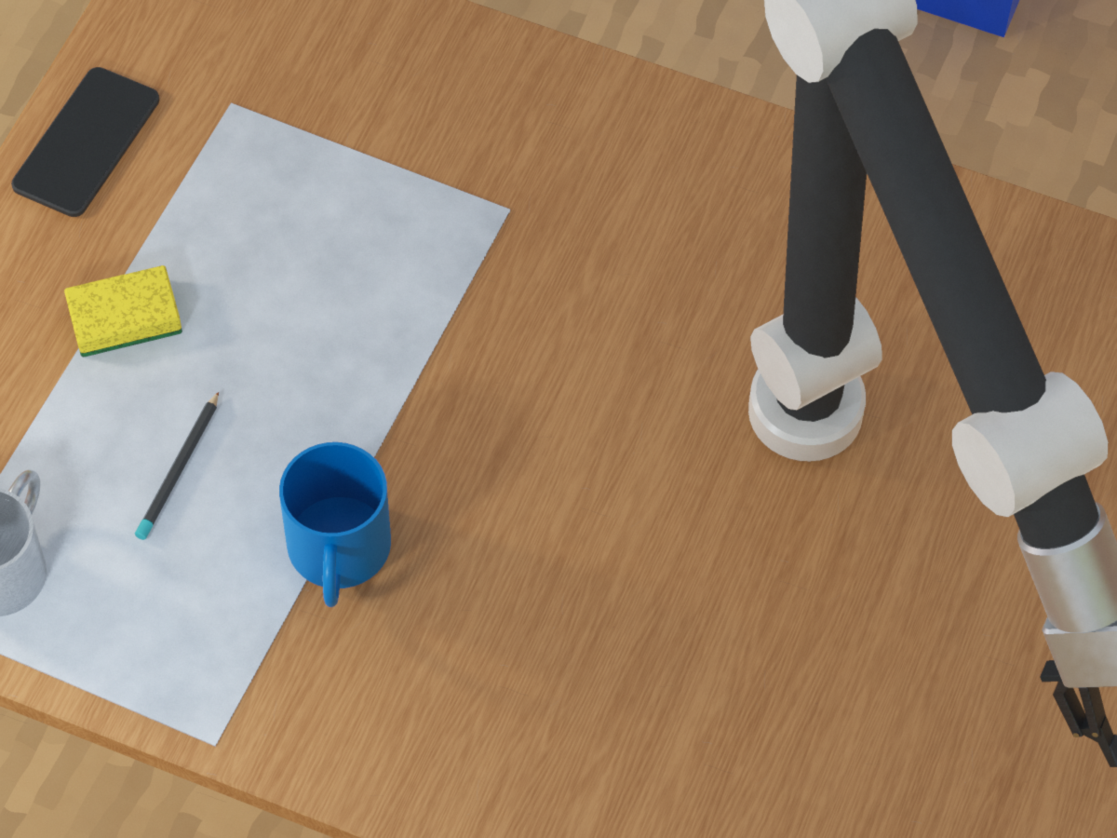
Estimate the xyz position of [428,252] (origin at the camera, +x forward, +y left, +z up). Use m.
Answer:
(2.573, 0.112, 0.143)

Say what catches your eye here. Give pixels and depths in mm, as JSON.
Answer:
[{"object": "phone", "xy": [85, 141], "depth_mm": 2620}, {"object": "pencil", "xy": [176, 468], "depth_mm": 2453}]

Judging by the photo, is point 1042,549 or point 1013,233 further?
point 1013,233

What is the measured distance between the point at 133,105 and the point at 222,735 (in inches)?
24.07

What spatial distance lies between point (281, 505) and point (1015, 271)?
2.233ft

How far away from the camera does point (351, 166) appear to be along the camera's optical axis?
2.62m

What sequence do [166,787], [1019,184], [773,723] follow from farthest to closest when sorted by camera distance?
[1019,184] > [166,787] > [773,723]

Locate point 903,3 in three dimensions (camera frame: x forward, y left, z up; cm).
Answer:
(205.0, -23.7, 28.5)

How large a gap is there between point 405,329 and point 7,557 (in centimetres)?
38.6

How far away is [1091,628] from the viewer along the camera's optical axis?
209.8cm

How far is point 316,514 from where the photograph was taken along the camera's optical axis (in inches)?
96.07

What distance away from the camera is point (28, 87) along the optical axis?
369.4 centimetres

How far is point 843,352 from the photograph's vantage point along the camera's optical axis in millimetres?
2378

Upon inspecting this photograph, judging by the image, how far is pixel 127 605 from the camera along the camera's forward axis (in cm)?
240.1

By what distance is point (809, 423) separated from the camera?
2.46m

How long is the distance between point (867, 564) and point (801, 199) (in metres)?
0.36

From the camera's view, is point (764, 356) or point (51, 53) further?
point (51, 53)

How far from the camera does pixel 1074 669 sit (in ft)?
7.01
